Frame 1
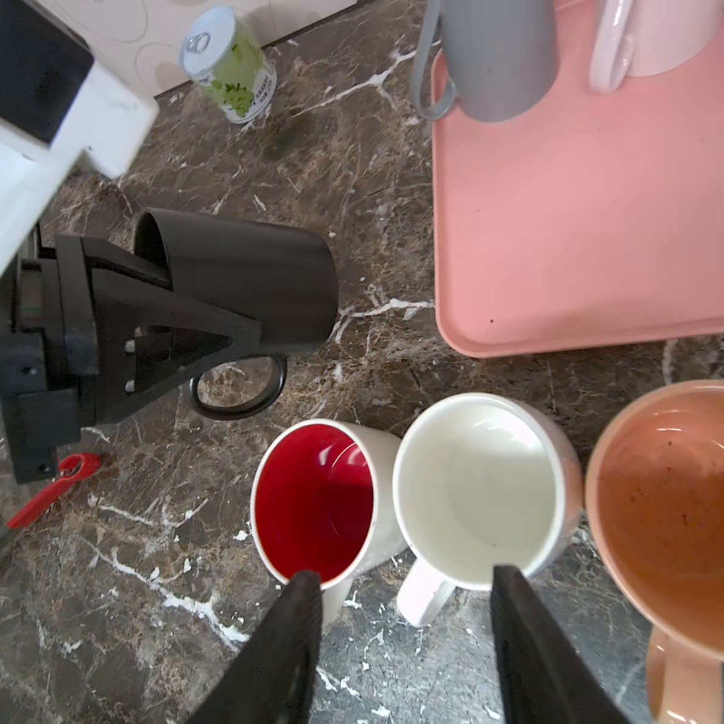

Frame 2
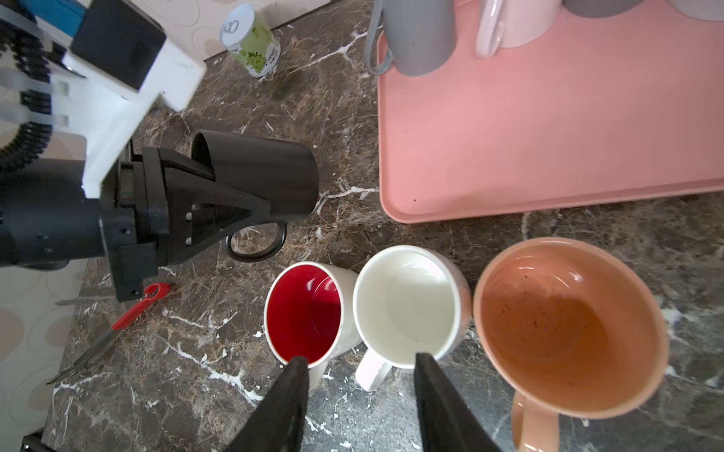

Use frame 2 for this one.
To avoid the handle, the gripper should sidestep left.
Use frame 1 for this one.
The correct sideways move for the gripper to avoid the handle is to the left.
